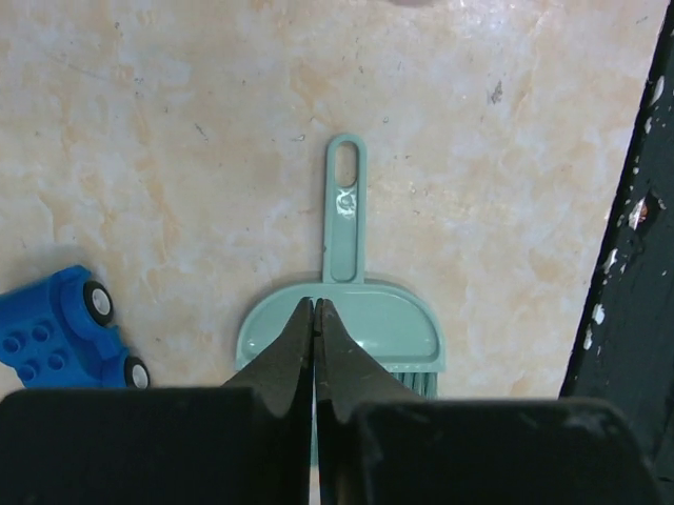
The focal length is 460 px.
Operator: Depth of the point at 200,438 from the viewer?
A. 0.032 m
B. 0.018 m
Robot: A. 0.032 m
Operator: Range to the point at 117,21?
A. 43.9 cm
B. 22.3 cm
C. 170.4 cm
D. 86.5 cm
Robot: B. 22.3 cm
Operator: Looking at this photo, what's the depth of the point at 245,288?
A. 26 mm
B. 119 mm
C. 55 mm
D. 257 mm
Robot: D. 257 mm
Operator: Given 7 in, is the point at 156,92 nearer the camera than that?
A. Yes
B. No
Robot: B. No
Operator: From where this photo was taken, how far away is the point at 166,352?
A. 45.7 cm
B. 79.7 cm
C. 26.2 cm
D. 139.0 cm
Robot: C. 26.2 cm
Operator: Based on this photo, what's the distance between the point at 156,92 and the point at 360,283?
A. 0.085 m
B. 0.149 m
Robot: B. 0.149 m
